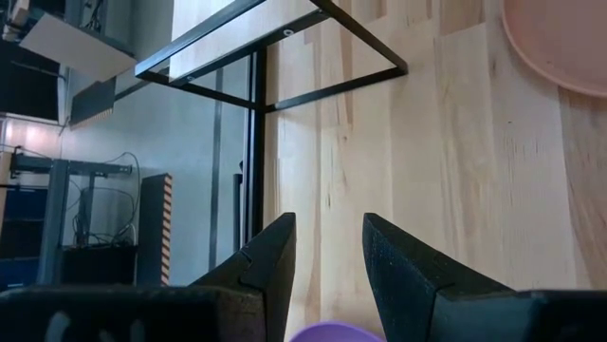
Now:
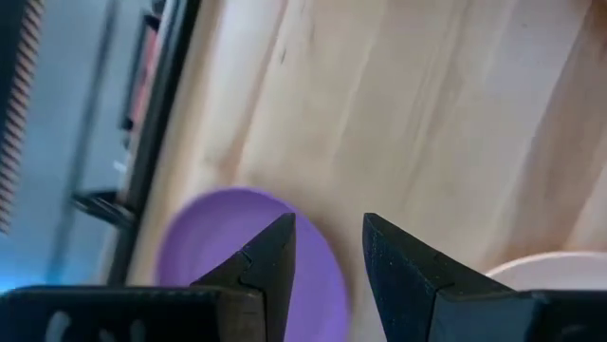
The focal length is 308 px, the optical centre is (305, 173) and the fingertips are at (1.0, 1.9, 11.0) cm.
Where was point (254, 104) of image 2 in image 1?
[319, 244]
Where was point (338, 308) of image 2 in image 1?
out of view
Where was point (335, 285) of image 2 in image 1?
out of view
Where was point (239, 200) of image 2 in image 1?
[328, 335]
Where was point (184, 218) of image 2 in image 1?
out of view
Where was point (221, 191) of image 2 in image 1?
[311, 327]
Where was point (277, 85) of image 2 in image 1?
[331, 226]
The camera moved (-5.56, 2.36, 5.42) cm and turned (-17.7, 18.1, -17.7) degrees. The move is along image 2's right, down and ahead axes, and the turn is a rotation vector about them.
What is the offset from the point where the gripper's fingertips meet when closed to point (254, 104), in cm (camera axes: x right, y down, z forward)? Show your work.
In image 1: (319, 244)
Lens distortion: small
With the camera's turn undone = (319, 244) rotated by (17.7, -18.1, 17.7) degrees = (213, 135)
Parallax in x = 213 - 254 = -41 px
Pixels from centre = 213 - 305 = -92 px
Depth = (focal length * move right - pixels from centre * move ahead) / parallax = (308 * (-5.56) - (-92) * 5.42) / (-41) = (-1712.48 - (-498.64)) / (-41) = -1213.84 / (-41) = 29.6 cm
Right of the camera = (x - centre x) * depth / focal length = (254 - 305) * 29.6 / 308 = -4.9 cm
Down from the camera = (y - centre y) * depth / focal length = (104 - 173) * 29.6 / 308 = -6.6 cm
From the fingertips = (right, down, depth) - fingertips = (-4.9, -6.6, 29.6) - (1.0, 1.9, 11.0) = (-5.9, -8.5, 18.6) cm
Between the fingers? no
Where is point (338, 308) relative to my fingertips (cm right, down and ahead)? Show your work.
In image 1: out of view, so can't triangulate
Depth: about 25.4 cm
Right of the camera = (x - centre x) * depth / focal length = (338 - 305) * 25.4 / 308 = 2.7 cm
Down from the camera = (y - centre y) * depth / focal length = (308 - 173) * 25.4 / 308 = 11.1 cm
From the fingertips = (right, down, depth) - fingertips = (2.7, 11.1, 25.4) - (1.0, 1.9, 11.0) = (1.7, 9.2, 14.4) cm
Between the fingers? no
